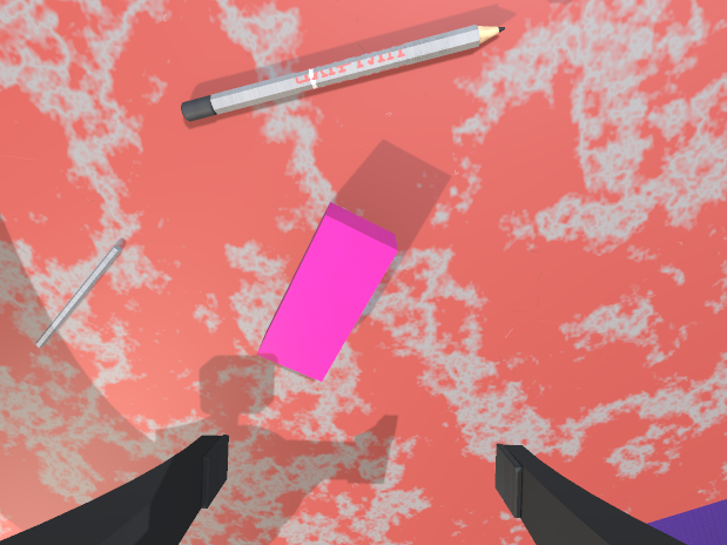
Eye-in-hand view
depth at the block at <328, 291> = 8.4 inches
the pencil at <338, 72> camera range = 7.5 inches
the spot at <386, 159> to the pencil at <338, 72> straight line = 1.8 inches
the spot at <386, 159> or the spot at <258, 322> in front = the spot at <386, 159>
